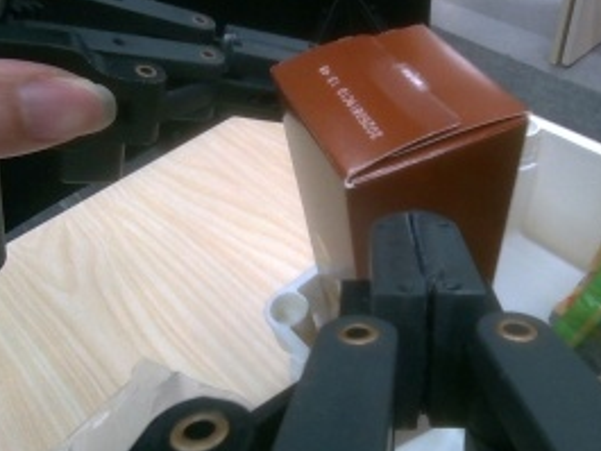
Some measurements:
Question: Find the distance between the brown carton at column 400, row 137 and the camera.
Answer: ~4.4 inches

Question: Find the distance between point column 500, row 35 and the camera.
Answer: ~66.9 inches

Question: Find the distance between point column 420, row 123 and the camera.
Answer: ~4.4 inches

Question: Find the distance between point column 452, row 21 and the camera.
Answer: ~71.3 inches

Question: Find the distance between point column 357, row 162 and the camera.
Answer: ~4.3 inches

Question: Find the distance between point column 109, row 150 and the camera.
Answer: ~5.4 inches

